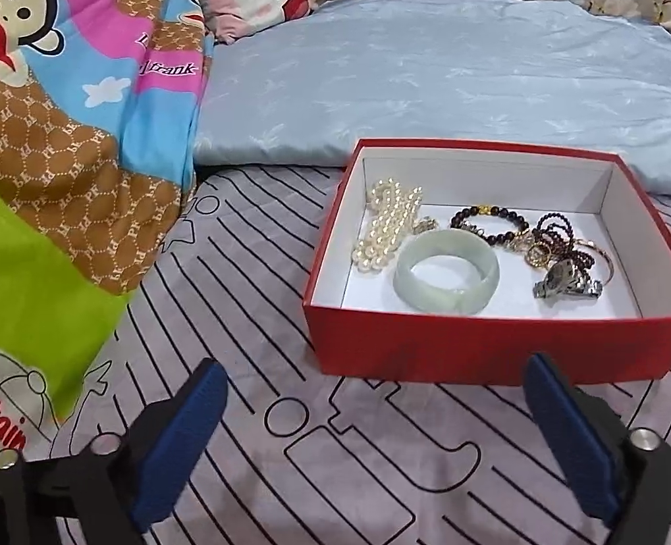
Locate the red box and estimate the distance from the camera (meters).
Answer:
[504, 350], 0.193 meters

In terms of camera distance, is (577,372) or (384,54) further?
(384,54)

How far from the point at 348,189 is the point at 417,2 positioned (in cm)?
85.8

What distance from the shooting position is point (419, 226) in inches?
12.77

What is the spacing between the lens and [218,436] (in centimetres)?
21.7

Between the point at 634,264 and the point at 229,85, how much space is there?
1.799 ft

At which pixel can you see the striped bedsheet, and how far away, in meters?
[372, 507], 0.184 meters

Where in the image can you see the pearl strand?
[386,227]

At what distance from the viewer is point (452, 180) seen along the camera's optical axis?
329 millimetres

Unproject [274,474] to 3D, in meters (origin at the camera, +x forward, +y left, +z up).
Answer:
(0.200, 0.035, -0.110)

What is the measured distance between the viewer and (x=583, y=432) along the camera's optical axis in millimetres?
74

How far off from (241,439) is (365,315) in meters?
0.105

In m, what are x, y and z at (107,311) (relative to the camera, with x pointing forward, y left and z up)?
(0.345, 0.219, -0.040)

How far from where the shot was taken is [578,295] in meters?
0.249

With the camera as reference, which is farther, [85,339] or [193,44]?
[193,44]

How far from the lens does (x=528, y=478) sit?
179 millimetres

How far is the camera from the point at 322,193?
376mm

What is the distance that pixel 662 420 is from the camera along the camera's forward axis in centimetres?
17.7

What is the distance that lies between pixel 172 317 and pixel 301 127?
23.9 centimetres

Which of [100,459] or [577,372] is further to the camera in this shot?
[577,372]
